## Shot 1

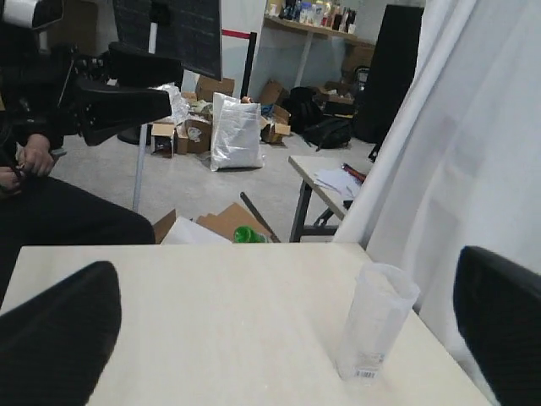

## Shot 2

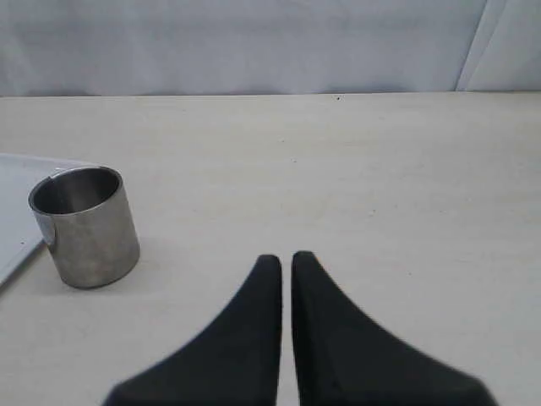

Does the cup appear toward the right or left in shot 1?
right
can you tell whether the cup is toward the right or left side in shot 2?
left
